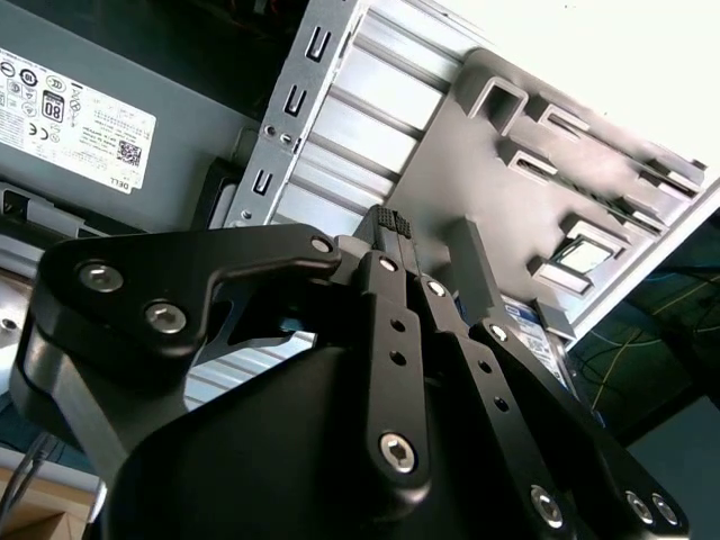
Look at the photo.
The point at (47, 174) is further than the point at (410, 327) by how much (centimetres)? Leave out the unit.
Answer:
11.0
Depth estimate for the point at (494, 59), please. (Unit: centimetres) Leave out the unit.
Answer:
31.2
I'd like to know the distance between the point at (494, 59) and the point at (124, 348). (Unit: centimetres) Leave out the unit.
Answer:
32.1
Is the point at (124, 348) less than 4 centimeters from the camera?
Answer:
no
Tell me if the point at (81, 401) is nearer to the camera than 10 centimeters.
Answer:
yes
How far away from the viewer does the point at (39, 138) sit (centimetres)? Leave out the unit.
Answer:
19.8
